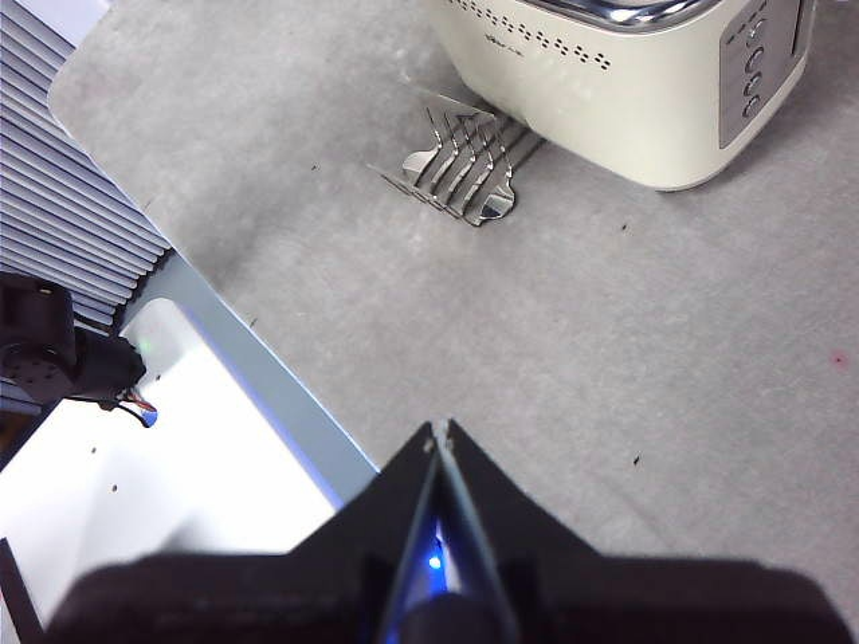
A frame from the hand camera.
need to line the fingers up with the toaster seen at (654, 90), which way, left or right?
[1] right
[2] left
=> [1] right
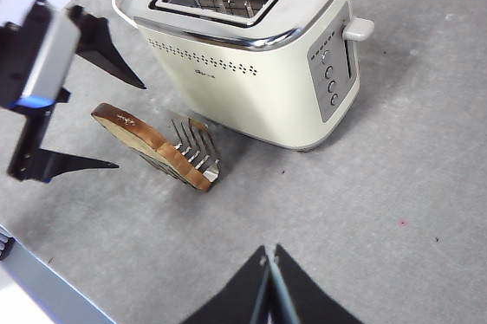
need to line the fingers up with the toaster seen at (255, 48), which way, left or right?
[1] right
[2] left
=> [2] left
